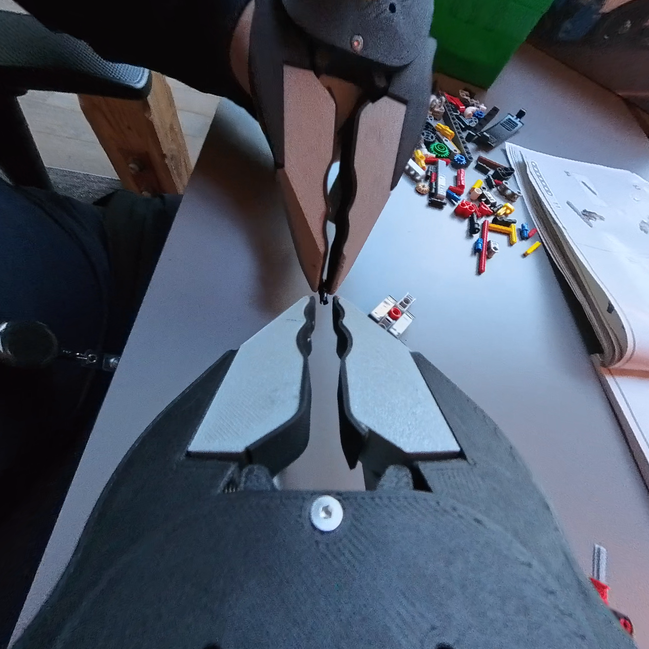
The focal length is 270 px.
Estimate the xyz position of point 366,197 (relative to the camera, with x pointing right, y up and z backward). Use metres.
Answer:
(0.022, 0.067, -0.144)

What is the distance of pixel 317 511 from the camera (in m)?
0.051

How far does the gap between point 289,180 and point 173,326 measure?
0.108 meters

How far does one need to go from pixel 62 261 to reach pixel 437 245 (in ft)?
1.010

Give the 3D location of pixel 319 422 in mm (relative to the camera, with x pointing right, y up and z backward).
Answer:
(-3, -57, -159)

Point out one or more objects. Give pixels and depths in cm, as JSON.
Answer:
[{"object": "open instruction booklet", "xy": [581, 228], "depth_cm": 26.4}]

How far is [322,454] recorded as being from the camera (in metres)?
0.153

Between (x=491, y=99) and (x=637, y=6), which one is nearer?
(x=491, y=99)

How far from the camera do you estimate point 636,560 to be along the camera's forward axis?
0.527ft

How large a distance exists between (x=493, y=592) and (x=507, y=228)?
0.290m

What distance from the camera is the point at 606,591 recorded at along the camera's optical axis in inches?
5.25

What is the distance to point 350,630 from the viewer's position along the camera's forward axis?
0.038 m

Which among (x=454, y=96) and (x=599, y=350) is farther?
(x=454, y=96)

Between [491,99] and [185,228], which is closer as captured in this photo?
[185,228]

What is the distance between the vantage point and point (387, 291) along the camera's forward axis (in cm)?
20.7

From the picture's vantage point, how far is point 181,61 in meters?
0.208

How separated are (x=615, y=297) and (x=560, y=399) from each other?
0.318 ft

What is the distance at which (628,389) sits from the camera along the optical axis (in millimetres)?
205
